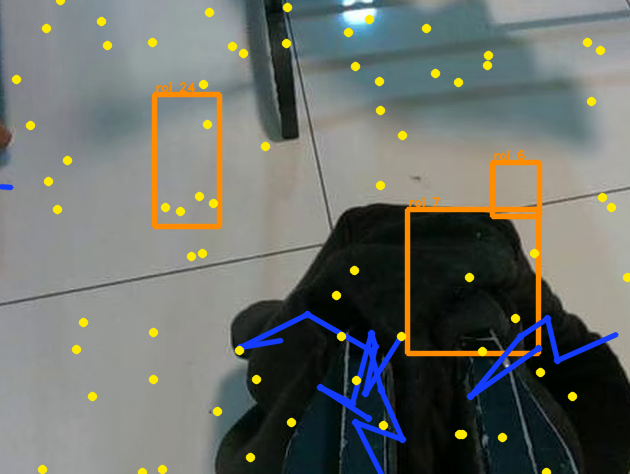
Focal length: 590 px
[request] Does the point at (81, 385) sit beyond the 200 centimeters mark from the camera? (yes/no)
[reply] no
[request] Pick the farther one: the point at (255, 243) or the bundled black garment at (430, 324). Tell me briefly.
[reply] The point at (255, 243) is the more distant one.
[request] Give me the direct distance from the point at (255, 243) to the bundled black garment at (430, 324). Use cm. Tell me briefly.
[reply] Close to 75.2 centimeters.
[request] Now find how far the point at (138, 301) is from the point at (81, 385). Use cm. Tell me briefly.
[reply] Approximately 12.6 centimeters.
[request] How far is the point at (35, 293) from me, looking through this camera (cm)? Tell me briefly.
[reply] Approximately 83.3 centimeters.
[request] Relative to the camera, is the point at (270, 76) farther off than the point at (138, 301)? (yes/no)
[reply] yes
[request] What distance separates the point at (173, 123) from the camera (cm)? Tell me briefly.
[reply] Looks like 91.9 centimeters.
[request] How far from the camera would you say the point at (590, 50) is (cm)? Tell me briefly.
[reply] Estimated at 92.8 centimeters.
